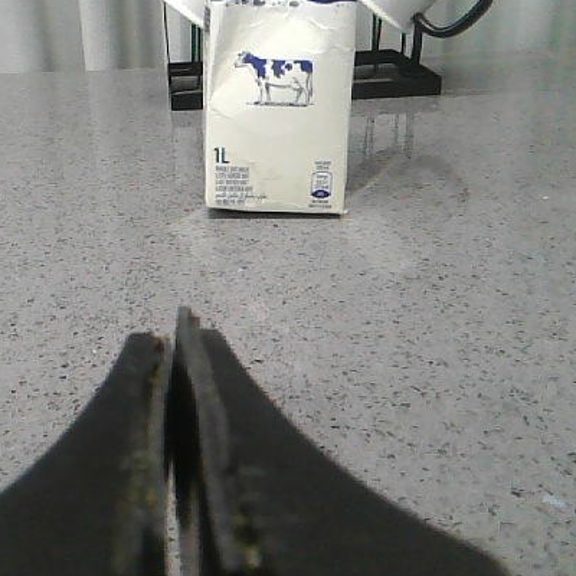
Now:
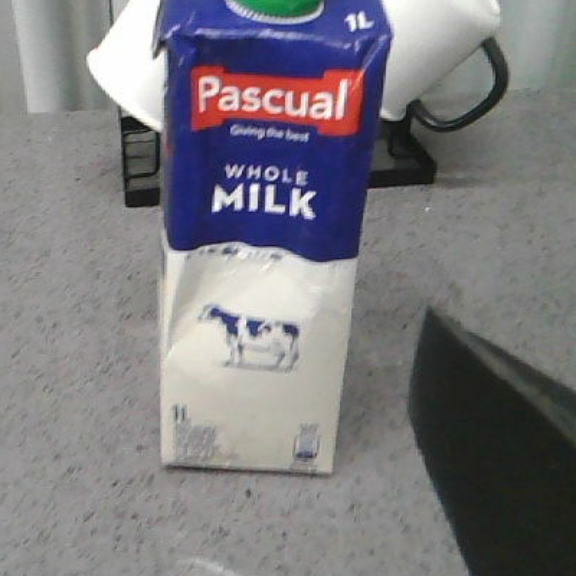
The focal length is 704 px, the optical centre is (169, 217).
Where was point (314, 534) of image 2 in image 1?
[328, 240]
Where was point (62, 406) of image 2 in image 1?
[123, 195]
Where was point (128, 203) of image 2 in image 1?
[174, 106]
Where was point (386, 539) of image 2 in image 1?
[386, 241]
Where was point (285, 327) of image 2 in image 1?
[302, 64]
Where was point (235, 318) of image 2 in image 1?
[263, 61]
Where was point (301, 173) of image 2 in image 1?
out of view
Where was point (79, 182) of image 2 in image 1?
[133, 100]
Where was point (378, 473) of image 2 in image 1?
[381, 216]
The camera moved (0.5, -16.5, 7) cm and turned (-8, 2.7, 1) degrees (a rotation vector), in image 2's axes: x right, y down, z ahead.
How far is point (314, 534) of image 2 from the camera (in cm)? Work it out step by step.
In image 1: (328, 240)
Lens distortion: small
Without the rotation = (328, 240) rotated by (8, -2.7, -1) degrees = (294, 139)
Shift in y = 139 - 534 = -395 px
Pixels from centre = 139 - 217 = -78 px
Depth = (focal length * move down - pixels from centre * move ahead) / shift = (704 * (-16.5) - (-78) * 7) / (-395) = (-11616 - (-546)) / (-395) = -11070 / (-395) = 28.0 cm
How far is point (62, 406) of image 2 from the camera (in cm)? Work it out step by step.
In image 1: (123, 195)
Lens distortion: small
Without the rotation = (123, 195) rotated by (8, -2.7, -1) degrees = (87, 96)
Shift in y = 96 - 406 = -310 px
Pixels from centre = 96 - 217 = -121 px
Depth = (focal length * move down - pixels from centre * move ahead) / shift = (704 * (-16.5) - (-121) * 7) / (-310) = (-11616 - (-847)) / (-310) = -10769 / (-310) = 34.7 cm
